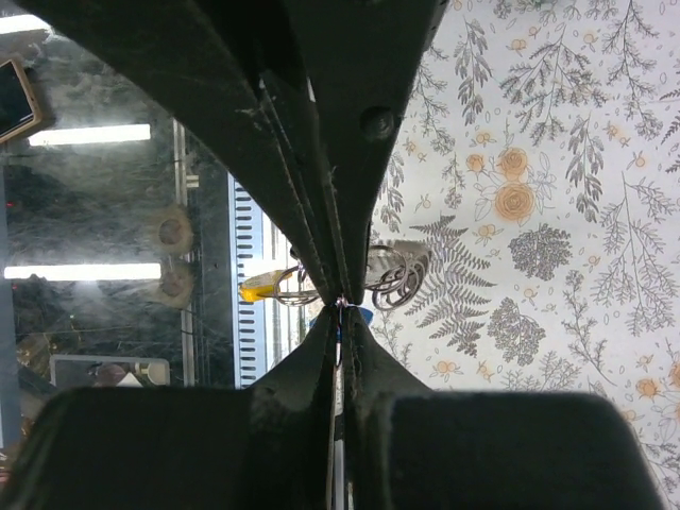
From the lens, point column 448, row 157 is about 443 mm away.
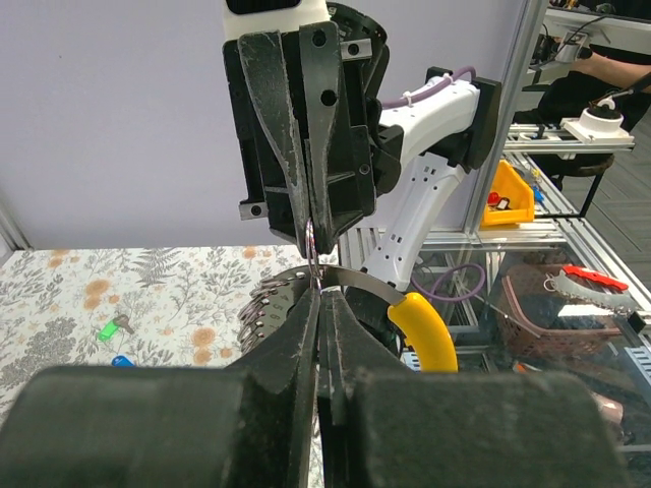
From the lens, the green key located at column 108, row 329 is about 688 mm away.
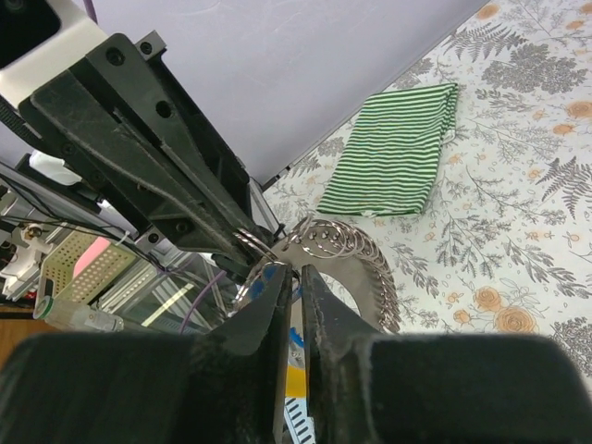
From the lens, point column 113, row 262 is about 911 mm away.
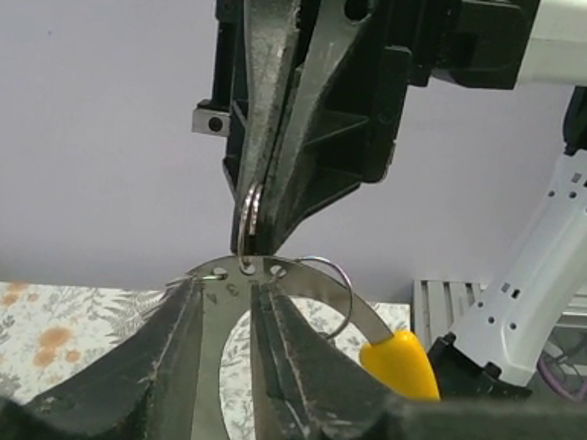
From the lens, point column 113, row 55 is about 764 mm away.
